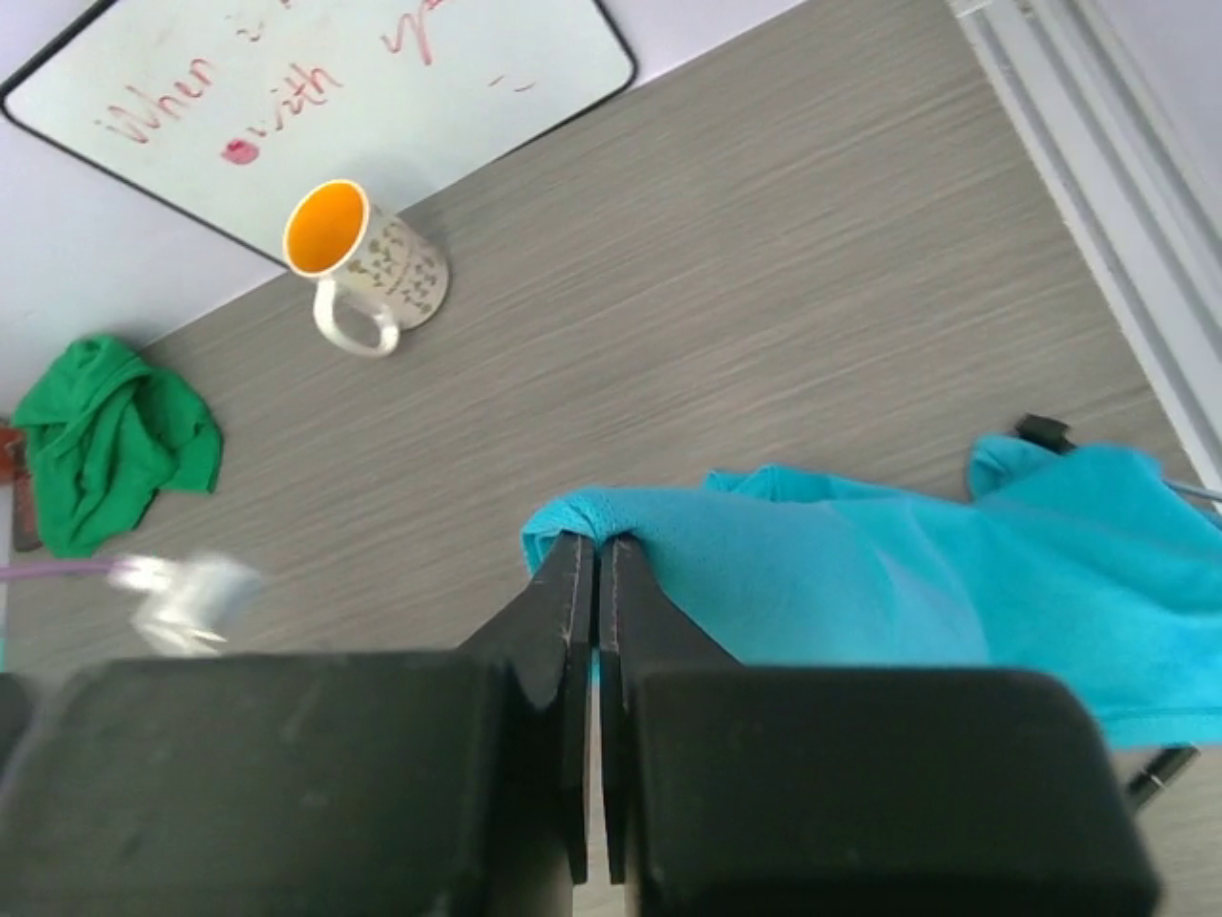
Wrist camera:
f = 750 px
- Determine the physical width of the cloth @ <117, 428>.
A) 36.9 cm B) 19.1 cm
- B
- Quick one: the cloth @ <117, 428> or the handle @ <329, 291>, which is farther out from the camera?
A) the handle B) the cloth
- B
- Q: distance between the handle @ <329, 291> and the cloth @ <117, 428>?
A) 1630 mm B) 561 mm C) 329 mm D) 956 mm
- C
